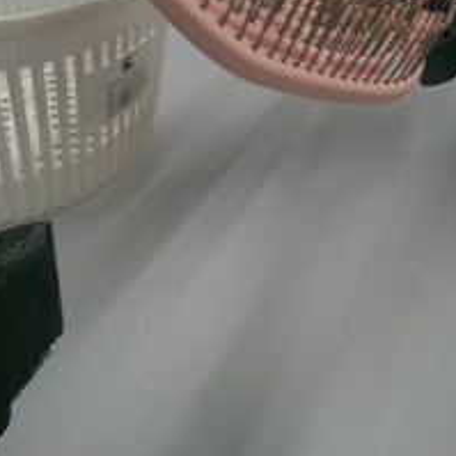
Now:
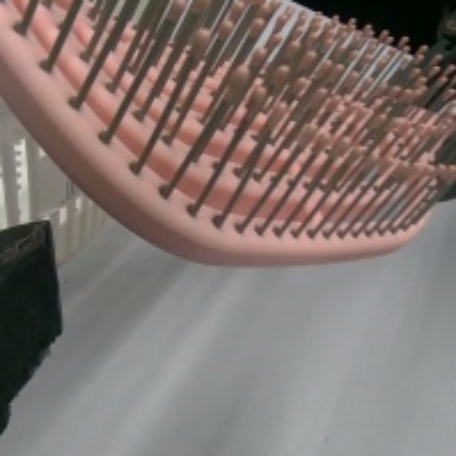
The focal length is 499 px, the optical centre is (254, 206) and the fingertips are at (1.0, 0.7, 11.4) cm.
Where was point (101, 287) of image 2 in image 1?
[141, 203]
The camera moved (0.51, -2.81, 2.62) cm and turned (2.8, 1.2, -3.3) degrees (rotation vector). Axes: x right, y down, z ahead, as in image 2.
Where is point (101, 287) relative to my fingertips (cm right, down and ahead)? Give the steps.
Match in image 1: (141, 203)
Lens distortion: small
Corrected for the turn = (141, 203) rotated by (-2.8, -1.2, 3.3) degrees = (130, 221)
Disparity in y = 221 − 287 = -66 px
Pixels from centre = 221 − 206 = 15 px
Depth = (focal length × move down − pixels from centre × move ahead) / disparity = (499 × (-2.81) − 15 × 2.62) / (-66) = (-1402.19 − 39.3) / (-66) = -1441.49 / (-66) = 21.8 cm
Right of the camera = (x − centre x) × depth / focal length = (101 − 254) × 21.8 / 499 = -6.7 cm
Down from the camera = (y − centre y) × depth / focal length = (287 − 206) × 21.8 / 499 = 3.5 cm
From the fingertips = (right, down, depth) − fingertips = (-6.7, 3.5, 21.8) − (1.0, 0.7, 11.4) = (-7.7, 2.8, 10.4) cm
Is that point where the fingertips would close? no
